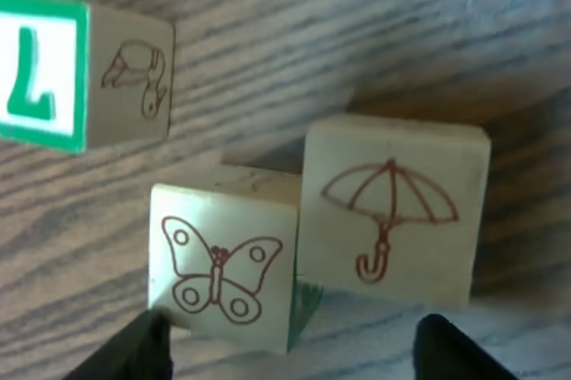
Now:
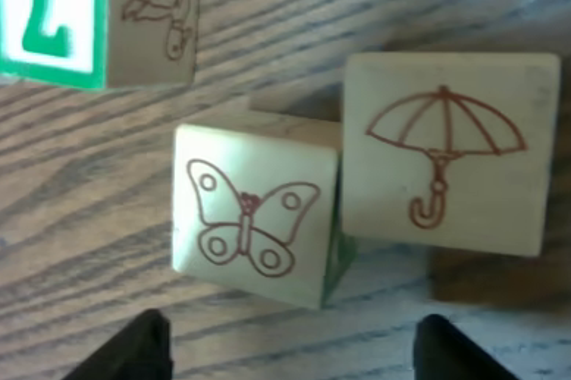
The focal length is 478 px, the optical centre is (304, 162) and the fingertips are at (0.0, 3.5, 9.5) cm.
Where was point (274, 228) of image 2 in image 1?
[242, 279]
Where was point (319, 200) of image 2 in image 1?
[281, 253]
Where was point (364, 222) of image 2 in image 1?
[318, 273]
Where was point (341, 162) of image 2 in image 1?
[299, 220]
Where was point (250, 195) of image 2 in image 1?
[220, 249]
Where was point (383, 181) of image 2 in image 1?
[335, 238]
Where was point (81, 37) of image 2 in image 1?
[63, 102]
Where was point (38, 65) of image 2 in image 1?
[22, 127]
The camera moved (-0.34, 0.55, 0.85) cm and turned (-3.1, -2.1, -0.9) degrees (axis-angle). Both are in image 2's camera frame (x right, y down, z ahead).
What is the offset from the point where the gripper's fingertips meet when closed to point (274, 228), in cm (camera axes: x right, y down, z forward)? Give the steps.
Match in image 1: (242, 279)
Lens distortion: small
With the camera's turn undone = (242, 279) rotated by (3.1, 2.1, 0.9) degrees = (259, 251)
Shift in y = 251 − 228 = 23 px
Pixels from centre = 251 − 162 = 89 px
Depth = (focal length × move down − pixels from centre × move ahead) ÷ shift = (478 × 0.55 − 89 × 0.85) ÷ 23 = (262.9 − 75.65) ÷ 23 = 187.25 ÷ 23 = 8.1 cm
Right of the camera = (x − centre x) × depth ÷ focal length = (274 − 304) × 8.1 ÷ 478 = -0.5 cm
Down from the camera = (y − centre y) × depth ÷ focal length = (228 − 162) × 8.1 ÷ 478 = 1.1 cm
From the fingertips = (right, down, depth) − fingertips = (-0.5, 1.1, 8.1) − (0.0, 3.5, 9.5) = (-0.5, -2.4, -1.4) cm
Between the fingers? no
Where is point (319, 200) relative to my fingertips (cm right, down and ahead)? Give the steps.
Match in image 1: (281, 253)
Lens distortion: small
With the camera's turn undone = (281, 253) rotated by (3.1, 2.1, 0.9) degrees = (297, 226)
Shift in y = 226 − 200 = 26 px
Pixels from centre = 226 − 162 = 64 px
Depth = (focal length × move down − pixels from centre × move ahead) ÷ shift = (478 × 0.55 − 64 × 0.85) ÷ 26 = (262.9 − 54.4) ÷ 26 = 208.5 ÷ 26 = 8.0 cm
Right of the camera = (x − centre x) × depth ÷ focal length = (319 − 304) × 8.0 ÷ 478 = 0.3 cm
Down from the camera = (y − centre y) × depth ÷ focal length = (200 − 162) × 8.0 ÷ 478 = 0.6 cm
From the fingertips = (right, down, depth) − fingertips = (0.3, 0.6, 8.0) − (0.0, 3.5, 9.5) = (0.3, -2.9, -1.5) cm
Between the fingers? no
